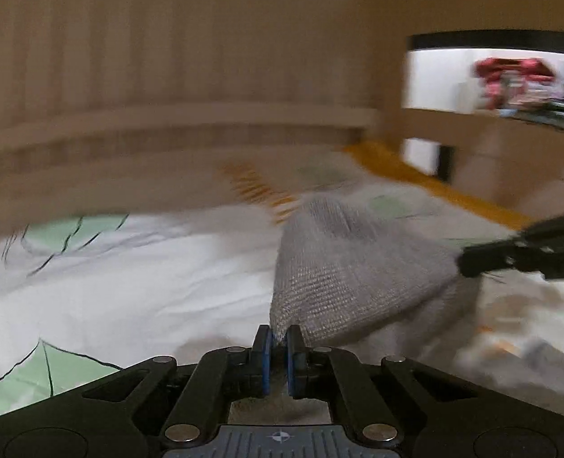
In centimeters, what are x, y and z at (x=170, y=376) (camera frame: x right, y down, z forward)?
(-3.1, 4.0, 8.1)

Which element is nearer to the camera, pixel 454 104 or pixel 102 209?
pixel 102 209

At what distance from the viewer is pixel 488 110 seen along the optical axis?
45.49 inches

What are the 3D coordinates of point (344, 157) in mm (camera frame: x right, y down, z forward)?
(193, -224, 1011)

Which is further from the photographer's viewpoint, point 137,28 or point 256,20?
point 256,20

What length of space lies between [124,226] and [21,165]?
0.533m

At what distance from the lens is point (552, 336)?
0.284 meters

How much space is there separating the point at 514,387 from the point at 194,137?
3.096 feet

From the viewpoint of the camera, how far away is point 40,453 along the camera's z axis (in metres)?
0.041

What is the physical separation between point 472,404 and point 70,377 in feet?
1.049

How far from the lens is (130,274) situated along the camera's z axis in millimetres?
398

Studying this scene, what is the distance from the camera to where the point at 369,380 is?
0.261ft

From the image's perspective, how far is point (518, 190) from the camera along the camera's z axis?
0.713 metres

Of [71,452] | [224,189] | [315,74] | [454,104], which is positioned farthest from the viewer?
[454,104]

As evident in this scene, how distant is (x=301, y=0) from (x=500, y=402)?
1193 millimetres

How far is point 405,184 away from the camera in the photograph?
828 mm

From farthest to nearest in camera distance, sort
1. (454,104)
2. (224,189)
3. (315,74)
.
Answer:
1. (454,104)
2. (315,74)
3. (224,189)

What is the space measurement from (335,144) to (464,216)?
59.1 centimetres

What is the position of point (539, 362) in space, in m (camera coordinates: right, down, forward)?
(0.263, 0.127, 0.242)

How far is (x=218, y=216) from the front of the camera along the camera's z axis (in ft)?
1.969

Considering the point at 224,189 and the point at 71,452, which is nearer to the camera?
the point at 71,452

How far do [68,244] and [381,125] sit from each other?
1036 mm

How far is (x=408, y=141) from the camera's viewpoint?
3.443 feet
